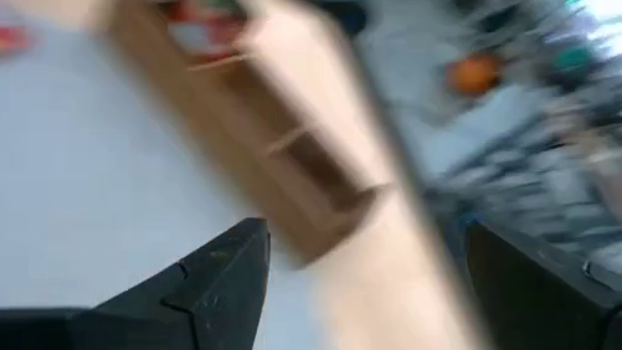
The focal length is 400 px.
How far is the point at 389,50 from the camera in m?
3.06

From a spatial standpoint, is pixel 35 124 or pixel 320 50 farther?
pixel 320 50

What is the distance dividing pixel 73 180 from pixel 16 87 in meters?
0.07

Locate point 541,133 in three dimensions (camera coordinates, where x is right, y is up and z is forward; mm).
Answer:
(1448, 260, 2427)

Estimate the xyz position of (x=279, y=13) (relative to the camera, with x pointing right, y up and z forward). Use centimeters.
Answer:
(-3.8, 20.2, 49.4)

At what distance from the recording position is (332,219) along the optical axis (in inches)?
11.51

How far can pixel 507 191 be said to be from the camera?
2.53 m

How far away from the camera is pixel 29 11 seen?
0.27 m

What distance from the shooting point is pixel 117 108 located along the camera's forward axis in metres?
0.28

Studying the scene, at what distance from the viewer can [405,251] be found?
39.6 centimetres

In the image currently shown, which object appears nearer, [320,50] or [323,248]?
[323,248]

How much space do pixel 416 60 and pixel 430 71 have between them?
6.34 inches

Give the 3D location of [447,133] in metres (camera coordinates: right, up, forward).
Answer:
(1.005, 0.306, 2.891)

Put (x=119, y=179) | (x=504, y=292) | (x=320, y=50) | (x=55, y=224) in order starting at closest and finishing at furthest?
(x=504, y=292) → (x=55, y=224) → (x=119, y=179) → (x=320, y=50)

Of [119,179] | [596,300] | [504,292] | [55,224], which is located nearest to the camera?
[596,300]

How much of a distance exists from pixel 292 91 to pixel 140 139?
18.5 centimetres

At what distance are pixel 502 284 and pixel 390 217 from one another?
1.081 feet

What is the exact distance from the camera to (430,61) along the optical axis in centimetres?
347.4

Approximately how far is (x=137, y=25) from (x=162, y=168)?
11.3 centimetres

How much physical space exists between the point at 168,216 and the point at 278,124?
141 mm

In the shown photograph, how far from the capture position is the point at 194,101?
0.992ft

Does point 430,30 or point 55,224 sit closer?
point 55,224

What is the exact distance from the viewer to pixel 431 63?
136.71 inches
